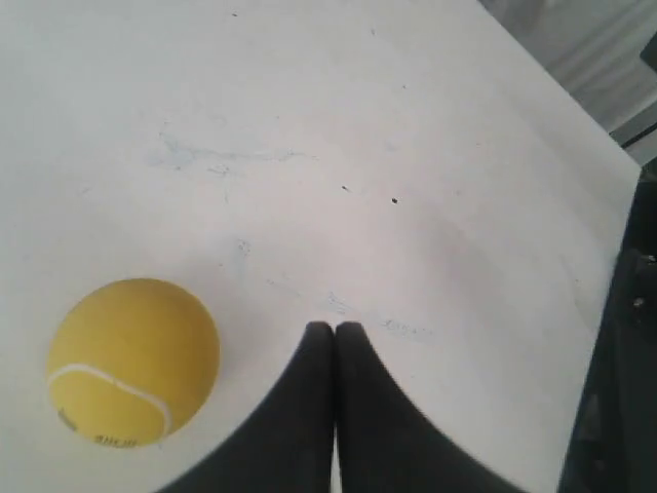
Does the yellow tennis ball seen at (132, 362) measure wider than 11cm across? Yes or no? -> no
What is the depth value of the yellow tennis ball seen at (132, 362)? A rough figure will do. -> About 0.16m.
